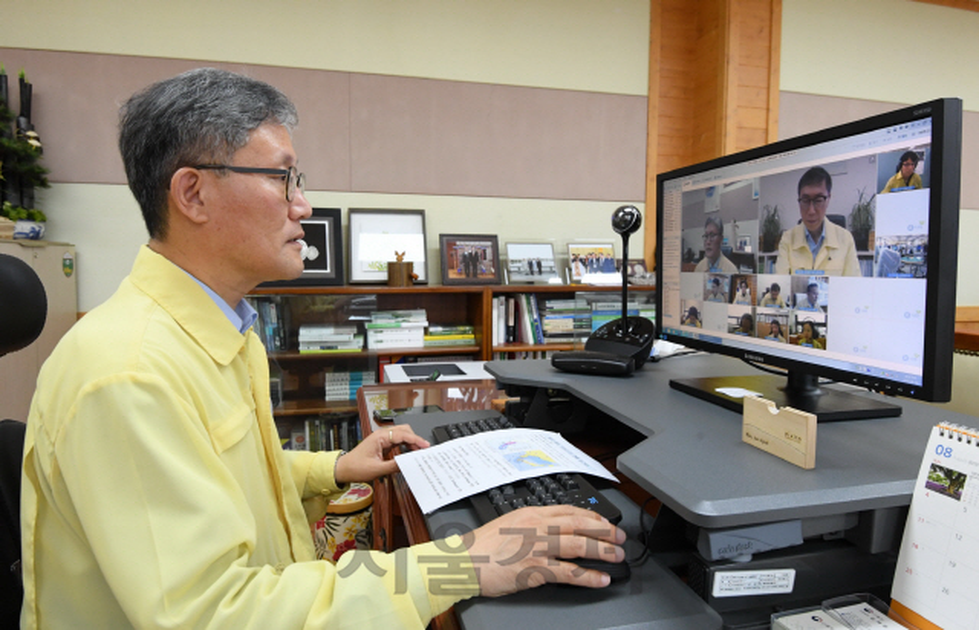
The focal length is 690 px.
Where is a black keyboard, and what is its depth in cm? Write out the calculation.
Location: (526, 487)
Opposite edges: (432, 436), (617, 522)
Span in pixels = √((617 − 432)² + (522 − 436)²) = 204 px
Physical span ≈ 24.4 cm
Distance = focal length × physical span ÷ span in pixels = 690 × 24.4 ÷ 204 = 82.5 cm
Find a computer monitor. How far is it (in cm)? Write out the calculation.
Location: (834, 286)
Opposite edges: (663, 338), (956, 194)
Span in pixels = √((956 − 663)² + (338 − 194)²) = 326 px
Physical span ≈ 44.7 cm
Distance = focal length × physical span ÷ span in pixels = 690 × 44.7 ÷ 326 = 94.6 cm
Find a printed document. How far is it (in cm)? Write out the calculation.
Location: (490, 464)
Opposite edges: (404, 476), (600, 464)
Span in pixels = √((600 − 404)² + (476 − 464)²) = 196 px
Physical span ≈ 26.8 cm
Distance = focal length × physical span ÷ span in pixels = 690 × 26.8 ÷ 196 = 94.3 cm
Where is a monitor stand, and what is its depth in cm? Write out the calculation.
Location: (790, 395)
Opposite edges: (670, 383), (900, 410)
Span in pixels = √((900 − 670)² + (410 − 383)²) = 232 px
Physical span ≈ 34.6 cm
Distance = focal length × physical span ÷ span in pixels = 690 × 34.6 ÷ 232 = 102.9 cm
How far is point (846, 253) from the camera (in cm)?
89.8
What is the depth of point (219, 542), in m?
0.689
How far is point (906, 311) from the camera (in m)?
0.825
